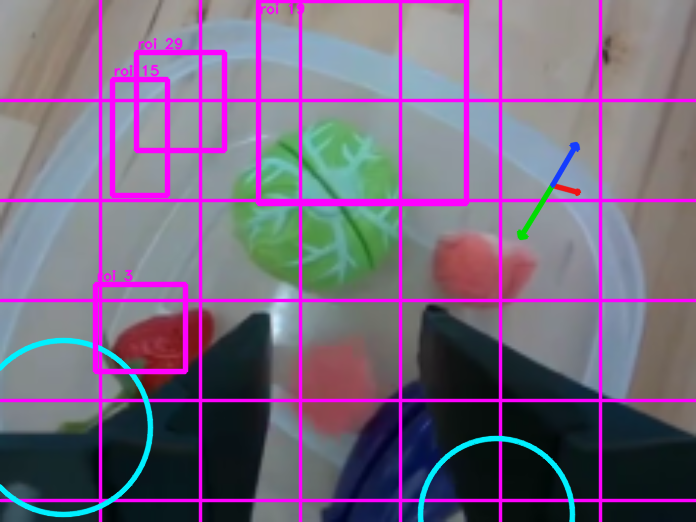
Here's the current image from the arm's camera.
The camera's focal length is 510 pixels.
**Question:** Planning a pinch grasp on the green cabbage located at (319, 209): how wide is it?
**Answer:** 0.05 metres

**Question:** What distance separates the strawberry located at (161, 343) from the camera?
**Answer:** 0.16 metres

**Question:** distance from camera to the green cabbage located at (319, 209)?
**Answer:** 0.14 metres

